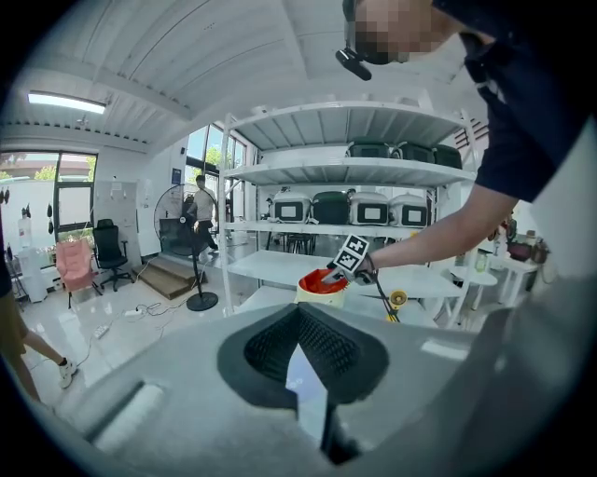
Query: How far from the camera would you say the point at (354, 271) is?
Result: Roughly 38.6 cm.
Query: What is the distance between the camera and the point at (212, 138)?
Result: Depth: 425.3 cm.
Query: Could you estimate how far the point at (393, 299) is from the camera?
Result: It's roughly 50.7 cm from the lens.
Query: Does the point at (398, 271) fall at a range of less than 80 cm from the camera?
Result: no
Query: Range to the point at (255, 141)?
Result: The camera is 125.2 cm from the point at (255, 141).
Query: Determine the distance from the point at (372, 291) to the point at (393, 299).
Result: Approximately 32.4 cm.
